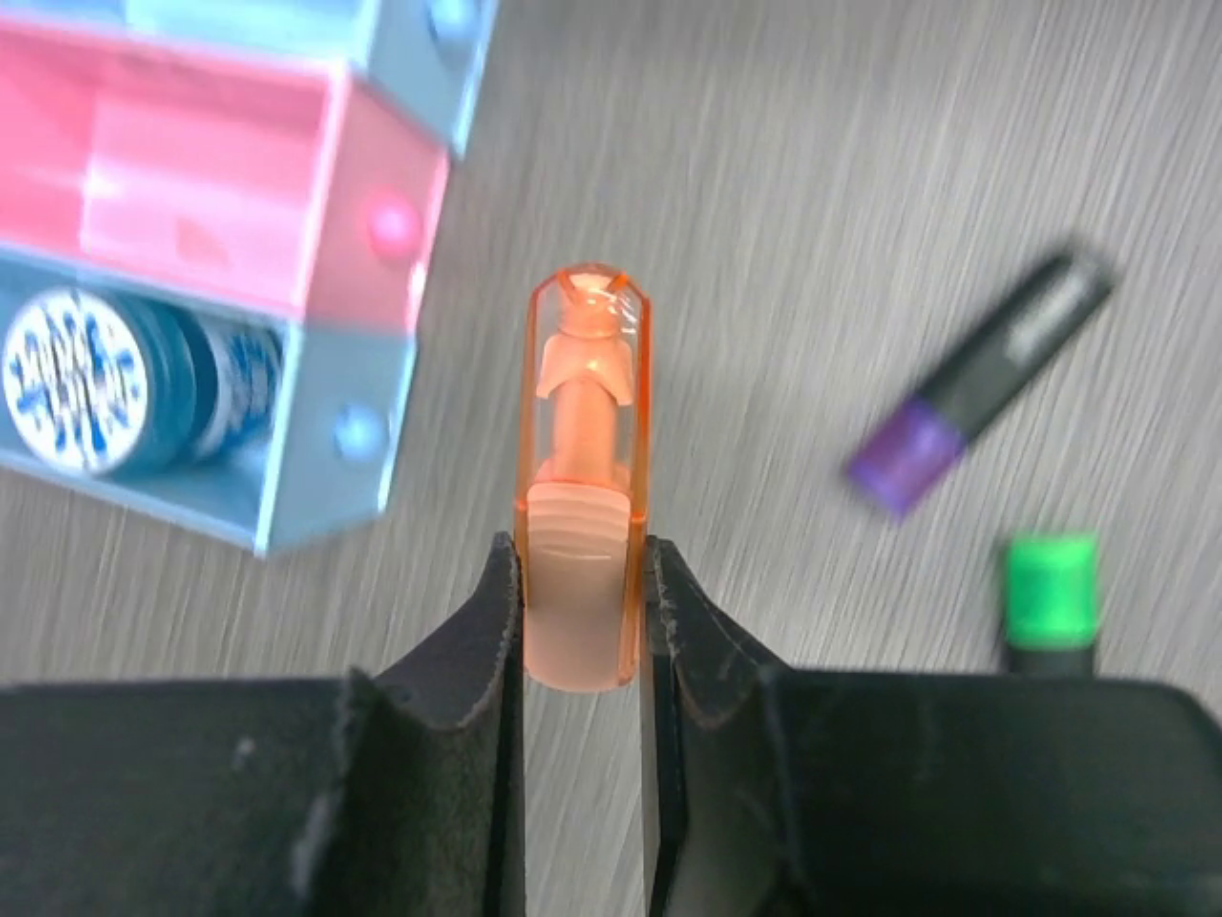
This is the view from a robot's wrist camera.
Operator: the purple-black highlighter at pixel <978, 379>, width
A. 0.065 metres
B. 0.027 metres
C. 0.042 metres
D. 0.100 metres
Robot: B
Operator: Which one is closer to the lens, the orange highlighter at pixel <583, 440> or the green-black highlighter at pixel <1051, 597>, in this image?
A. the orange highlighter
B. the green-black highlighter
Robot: A
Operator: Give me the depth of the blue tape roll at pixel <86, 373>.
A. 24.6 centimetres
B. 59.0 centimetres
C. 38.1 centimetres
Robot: A
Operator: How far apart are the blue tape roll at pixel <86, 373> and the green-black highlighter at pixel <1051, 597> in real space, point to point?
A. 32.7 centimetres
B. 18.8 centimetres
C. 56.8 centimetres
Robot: A
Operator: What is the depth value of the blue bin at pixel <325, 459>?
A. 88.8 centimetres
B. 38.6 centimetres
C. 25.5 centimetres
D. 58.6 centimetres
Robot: C
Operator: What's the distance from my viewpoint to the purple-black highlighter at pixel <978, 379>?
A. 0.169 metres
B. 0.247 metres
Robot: B
